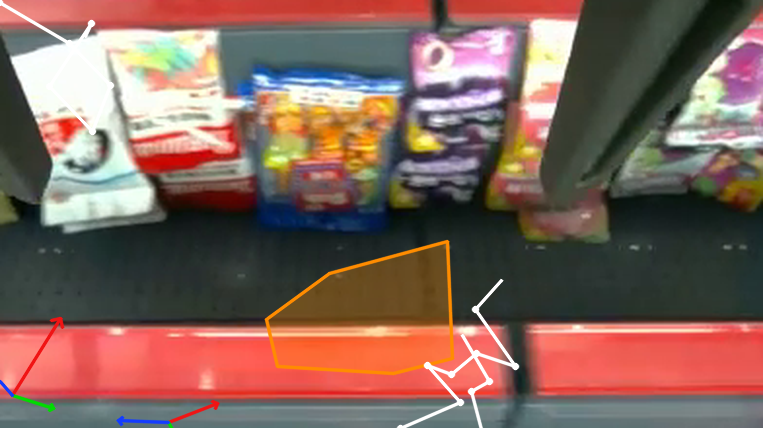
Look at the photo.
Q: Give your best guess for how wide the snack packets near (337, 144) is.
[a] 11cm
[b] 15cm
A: [b] 15cm
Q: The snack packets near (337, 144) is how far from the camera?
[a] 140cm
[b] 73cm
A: [b] 73cm
